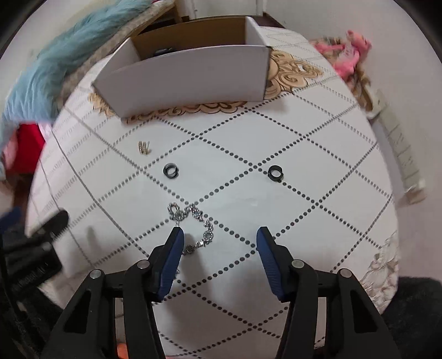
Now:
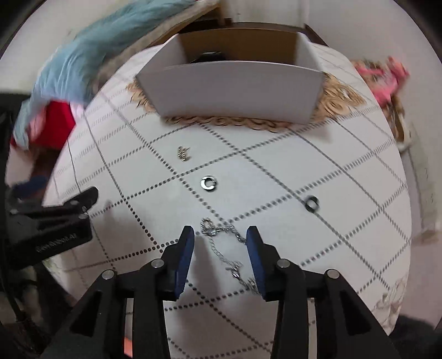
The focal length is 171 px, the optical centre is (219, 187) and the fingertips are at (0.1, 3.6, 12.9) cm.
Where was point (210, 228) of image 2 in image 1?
[178, 213]
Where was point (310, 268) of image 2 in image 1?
[285, 237]
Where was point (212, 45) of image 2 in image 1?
[163, 42]
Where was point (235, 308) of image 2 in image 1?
[222, 293]
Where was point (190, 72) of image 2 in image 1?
[141, 69]
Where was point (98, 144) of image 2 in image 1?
[67, 157]
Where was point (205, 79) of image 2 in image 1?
[155, 74]
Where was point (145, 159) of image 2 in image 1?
[110, 161]
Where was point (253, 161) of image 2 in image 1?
[211, 142]
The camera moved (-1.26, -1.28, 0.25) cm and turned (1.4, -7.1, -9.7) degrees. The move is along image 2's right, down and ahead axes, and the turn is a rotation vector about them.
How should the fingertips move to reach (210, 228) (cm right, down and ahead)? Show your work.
In image 1: (178, 213)
Lens distortion: small
With the camera's turn undone = (178, 213) rotated by (-1.4, 7.1, 9.7) degrees = (196, 211)
Shift in y = 211 - 228 = -17 px
Pixels from centre = 211 - 187 = 24 px
Depth = (focal length × move down - pixels from centre × move ahead) / shift = (171 × (-1.28) - 24 × 0.25) / (-17) = (-218.88 - 6) / (-17) = -224.88 / (-17) = 13.2 cm
Right of the camera = (x - centre x) × depth / focal length = (210 - 219) × 13.2 / 171 = -0.7 cm
Down from the camera = (y - centre y) × depth / focal length = (228 - 187) × 13.2 / 171 = 3.2 cm
From the fingertips = (right, down, depth) - fingertips = (-0.7, 3.2, 13.2) - (0.1, 3.6, 12.9) = (-0.8, -0.4, 0.3) cm
Between the fingers? yes
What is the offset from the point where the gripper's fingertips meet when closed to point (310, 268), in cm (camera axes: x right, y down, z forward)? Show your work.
In image 1: (285, 237)
Lens distortion: too large to triangulate
Depth ≈ 11.2 cm
Right of the camera ≈ 7.3 cm
Down from the camera ≈ 6.4 cm
From the fingertips = (right, down, depth) - fingertips = (7.3, 6.4, 11.2) - (0.1, 3.6, 12.9) = (7.2, 2.8, -1.7) cm
Between the fingers? no
